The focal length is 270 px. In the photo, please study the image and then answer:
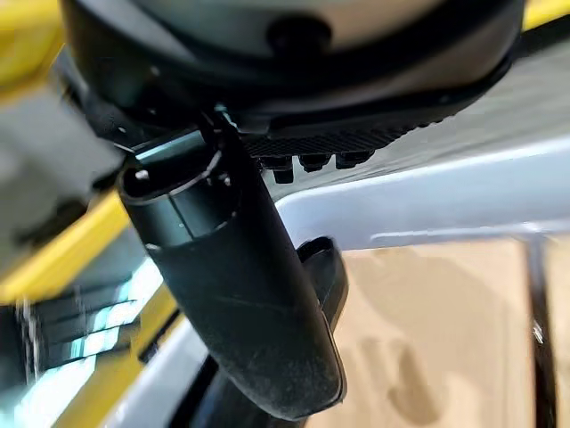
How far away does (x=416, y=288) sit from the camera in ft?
0.883

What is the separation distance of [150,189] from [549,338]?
0.273 meters

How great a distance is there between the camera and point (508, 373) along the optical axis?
0.187 m

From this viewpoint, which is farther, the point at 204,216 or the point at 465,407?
the point at 465,407

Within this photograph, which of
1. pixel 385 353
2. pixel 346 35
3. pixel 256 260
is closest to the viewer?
pixel 346 35

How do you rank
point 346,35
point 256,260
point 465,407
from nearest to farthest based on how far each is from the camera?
point 346,35 → point 256,260 → point 465,407

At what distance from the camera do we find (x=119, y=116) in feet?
0.196

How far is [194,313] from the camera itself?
76 mm

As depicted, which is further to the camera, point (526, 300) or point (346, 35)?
point (526, 300)

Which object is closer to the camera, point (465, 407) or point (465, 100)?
point (465, 100)

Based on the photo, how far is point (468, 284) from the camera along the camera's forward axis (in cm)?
24.6

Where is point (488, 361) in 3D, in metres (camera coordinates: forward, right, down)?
(0.197, 0.150, 0.103)

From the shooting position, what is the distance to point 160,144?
6.1 centimetres

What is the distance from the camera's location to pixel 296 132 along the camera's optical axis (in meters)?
0.066

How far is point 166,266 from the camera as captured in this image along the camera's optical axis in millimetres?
68

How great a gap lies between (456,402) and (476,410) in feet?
0.040

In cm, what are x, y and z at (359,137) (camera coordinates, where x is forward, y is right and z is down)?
(7.0, 1.9, -2.2)

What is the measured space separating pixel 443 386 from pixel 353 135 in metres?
0.220

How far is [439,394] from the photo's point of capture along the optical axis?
0.198 meters

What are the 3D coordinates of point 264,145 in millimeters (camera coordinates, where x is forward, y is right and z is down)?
(73, -6, -21)

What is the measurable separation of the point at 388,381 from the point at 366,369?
2.0 centimetres

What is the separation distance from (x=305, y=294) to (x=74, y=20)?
8.0 centimetres
